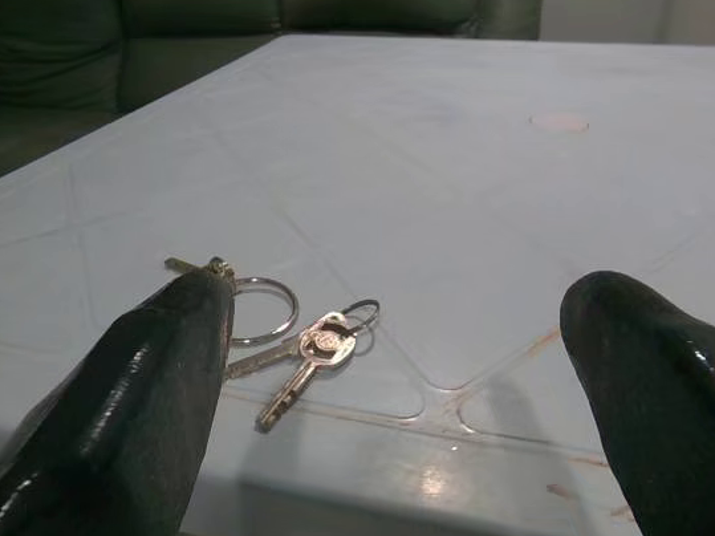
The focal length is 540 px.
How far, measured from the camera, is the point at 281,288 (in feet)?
0.81

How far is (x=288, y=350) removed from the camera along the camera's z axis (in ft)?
0.69

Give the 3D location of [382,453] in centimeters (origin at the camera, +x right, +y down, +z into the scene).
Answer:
(0.8, 5.9, 17.1)

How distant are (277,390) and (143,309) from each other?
0.403 ft

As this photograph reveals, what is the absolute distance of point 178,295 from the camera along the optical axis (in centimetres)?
8.6

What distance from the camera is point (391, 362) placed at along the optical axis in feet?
0.68

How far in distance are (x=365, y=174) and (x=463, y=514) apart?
0.25 meters

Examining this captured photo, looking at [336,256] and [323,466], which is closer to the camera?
[323,466]

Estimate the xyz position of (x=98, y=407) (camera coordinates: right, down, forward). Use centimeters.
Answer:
(-2.9, 1.6, 6.0)

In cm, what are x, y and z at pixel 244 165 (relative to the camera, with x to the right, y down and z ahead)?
(-8.1, -7.4, 38.2)

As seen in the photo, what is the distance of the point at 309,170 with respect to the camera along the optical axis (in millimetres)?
372

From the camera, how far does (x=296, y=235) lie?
11.48 inches

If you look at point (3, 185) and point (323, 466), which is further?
point (3, 185)

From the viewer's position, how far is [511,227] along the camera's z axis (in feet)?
0.98

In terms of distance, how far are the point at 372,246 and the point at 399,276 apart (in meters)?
0.03

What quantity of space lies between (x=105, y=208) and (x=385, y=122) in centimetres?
24.5

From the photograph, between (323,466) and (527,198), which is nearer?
(323,466)

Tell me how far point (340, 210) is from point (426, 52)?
0.61m

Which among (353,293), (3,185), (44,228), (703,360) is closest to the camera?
(703,360)

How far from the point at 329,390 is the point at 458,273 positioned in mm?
97

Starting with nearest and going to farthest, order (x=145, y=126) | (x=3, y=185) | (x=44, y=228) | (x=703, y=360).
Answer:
(x=703, y=360), (x=44, y=228), (x=3, y=185), (x=145, y=126)

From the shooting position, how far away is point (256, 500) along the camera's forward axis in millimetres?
162

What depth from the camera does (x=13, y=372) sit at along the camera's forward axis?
0.663 feet
